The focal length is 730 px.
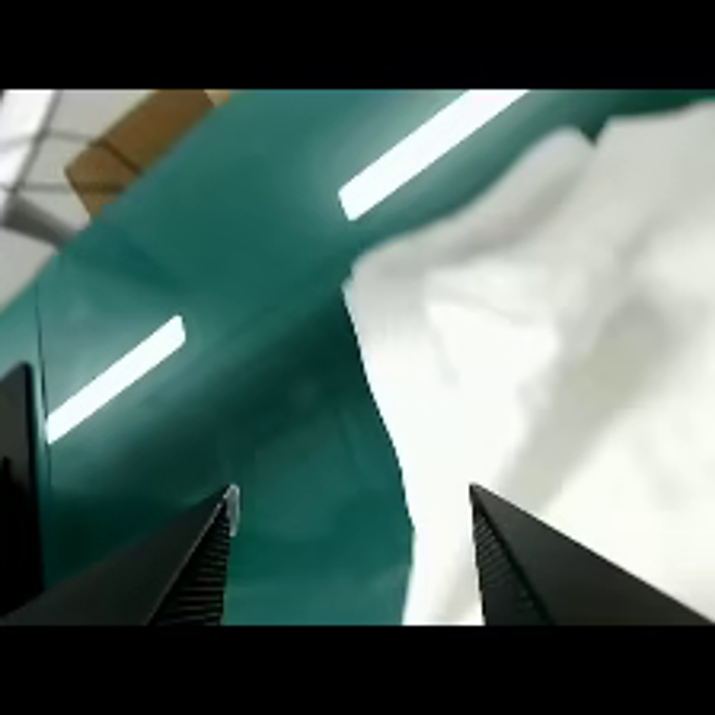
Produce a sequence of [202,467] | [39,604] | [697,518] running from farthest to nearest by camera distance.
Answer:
[202,467]
[697,518]
[39,604]

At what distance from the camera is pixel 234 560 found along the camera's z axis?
14.36 inches

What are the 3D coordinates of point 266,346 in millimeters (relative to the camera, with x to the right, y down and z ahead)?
(-24, -27, 391)

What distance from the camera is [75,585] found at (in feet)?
0.383

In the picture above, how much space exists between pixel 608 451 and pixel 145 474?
275 millimetres

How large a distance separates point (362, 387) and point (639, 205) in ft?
0.447

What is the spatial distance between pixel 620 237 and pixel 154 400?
0.282 meters

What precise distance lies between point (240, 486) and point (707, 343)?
22.4 centimetres

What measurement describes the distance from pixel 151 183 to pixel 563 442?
1.203 ft

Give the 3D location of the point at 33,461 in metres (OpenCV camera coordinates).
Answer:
(-0.199, 0.046, 0.525)

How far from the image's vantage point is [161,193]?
50.6cm

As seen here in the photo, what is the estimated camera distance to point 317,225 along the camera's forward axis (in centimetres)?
38.9

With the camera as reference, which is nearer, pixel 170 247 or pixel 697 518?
pixel 697 518

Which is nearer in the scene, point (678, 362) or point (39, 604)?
point (39, 604)

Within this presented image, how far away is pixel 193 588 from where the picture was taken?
13.8cm

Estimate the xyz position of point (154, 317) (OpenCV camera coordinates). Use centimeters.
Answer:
(-10.0, -5.1, 47.1)

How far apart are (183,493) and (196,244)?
0.522ft

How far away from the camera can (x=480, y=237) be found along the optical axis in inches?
12.36

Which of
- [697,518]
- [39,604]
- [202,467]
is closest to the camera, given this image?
[39,604]

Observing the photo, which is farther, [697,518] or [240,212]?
[240,212]

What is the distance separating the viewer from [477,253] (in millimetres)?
312

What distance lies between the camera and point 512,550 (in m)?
0.132

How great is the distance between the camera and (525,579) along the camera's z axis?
0.126 m
